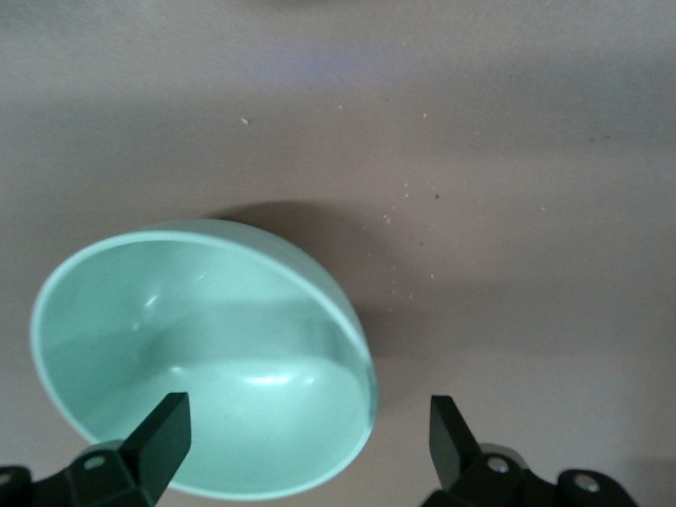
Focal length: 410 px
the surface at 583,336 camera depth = 0.196 meters
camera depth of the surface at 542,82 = 0.149 meters
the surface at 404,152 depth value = 0.165 meters
